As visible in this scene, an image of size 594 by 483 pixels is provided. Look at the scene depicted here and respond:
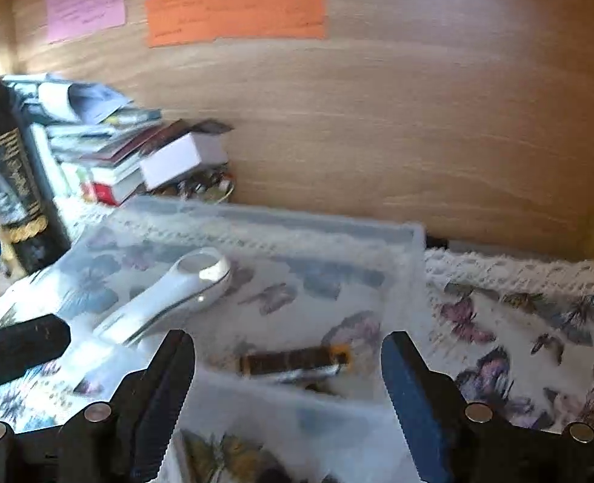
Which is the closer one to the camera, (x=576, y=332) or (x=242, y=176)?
(x=576, y=332)

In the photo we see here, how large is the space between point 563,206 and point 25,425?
0.540 m

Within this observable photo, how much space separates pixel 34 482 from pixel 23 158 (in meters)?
0.346

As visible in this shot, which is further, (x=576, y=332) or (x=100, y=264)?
(x=100, y=264)

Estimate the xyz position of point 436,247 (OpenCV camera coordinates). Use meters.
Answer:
(0.140, 0.006, 0.359)

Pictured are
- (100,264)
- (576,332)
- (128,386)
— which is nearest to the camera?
(128,386)

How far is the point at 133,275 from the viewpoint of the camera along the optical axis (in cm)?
33.3

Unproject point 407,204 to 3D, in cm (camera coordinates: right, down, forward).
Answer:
(12.0, -4.1, 39.7)

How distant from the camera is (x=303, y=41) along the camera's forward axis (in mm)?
330

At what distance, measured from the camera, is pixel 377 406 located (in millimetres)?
222

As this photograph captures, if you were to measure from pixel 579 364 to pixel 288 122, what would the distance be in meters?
0.363

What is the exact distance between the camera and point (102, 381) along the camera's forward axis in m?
0.232

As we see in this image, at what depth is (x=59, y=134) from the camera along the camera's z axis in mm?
327

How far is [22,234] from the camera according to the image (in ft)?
1.031

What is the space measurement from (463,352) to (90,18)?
0.535 metres

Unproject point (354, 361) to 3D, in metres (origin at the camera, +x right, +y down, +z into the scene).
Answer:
(0.041, 0.085, 0.255)

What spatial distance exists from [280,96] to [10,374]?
1.144 feet

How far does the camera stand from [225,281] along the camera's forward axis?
0.980 feet

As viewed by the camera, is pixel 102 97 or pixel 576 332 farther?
pixel 102 97

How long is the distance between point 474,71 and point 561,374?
27.6 cm

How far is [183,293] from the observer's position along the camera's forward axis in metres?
0.274

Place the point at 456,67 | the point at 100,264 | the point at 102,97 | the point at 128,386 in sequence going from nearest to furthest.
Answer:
the point at 128,386 → the point at 456,67 → the point at 100,264 → the point at 102,97

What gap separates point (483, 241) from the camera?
0.391 metres
